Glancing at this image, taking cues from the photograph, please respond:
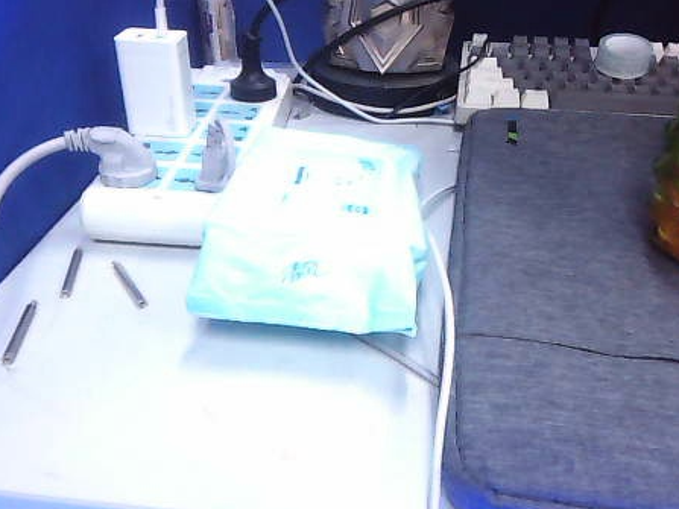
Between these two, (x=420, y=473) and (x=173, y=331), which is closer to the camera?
(x=420, y=473)

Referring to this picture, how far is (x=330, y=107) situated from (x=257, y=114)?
0.368 ft

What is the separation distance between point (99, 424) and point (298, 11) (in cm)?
55.6

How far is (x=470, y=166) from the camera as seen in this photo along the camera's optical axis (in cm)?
50.9

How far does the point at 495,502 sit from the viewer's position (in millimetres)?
255

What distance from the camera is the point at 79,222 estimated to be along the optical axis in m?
0.473

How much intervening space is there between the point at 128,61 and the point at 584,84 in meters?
0.382

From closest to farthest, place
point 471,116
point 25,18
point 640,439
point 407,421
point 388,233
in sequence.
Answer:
1. point 640,439
2. point 407,421
3. point 388,233
4. point 25,18
5. point 471,116

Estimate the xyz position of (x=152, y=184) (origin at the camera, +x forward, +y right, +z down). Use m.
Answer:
(0.451, -0.121, -0.045)

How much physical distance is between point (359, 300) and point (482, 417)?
3.37 inches

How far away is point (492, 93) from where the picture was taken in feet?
2.004

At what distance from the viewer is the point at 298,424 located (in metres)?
0.317

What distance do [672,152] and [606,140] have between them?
152 millimetres

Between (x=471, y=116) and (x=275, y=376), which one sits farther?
(x=471, y=116)

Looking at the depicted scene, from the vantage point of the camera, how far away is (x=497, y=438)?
27.5cm

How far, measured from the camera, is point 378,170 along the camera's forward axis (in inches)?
17.34

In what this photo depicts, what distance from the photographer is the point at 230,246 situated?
35.2cm

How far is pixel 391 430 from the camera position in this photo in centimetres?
31.3

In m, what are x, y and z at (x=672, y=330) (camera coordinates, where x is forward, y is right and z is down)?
(0.348, 0.168, 0.039)

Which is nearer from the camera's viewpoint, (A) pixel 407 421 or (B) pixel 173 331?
(A) pixel 407 421

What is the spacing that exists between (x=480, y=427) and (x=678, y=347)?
0.123 m

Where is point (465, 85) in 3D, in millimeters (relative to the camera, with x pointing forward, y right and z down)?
(628, 113, -151)

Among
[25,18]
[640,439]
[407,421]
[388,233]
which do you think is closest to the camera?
[640,439]
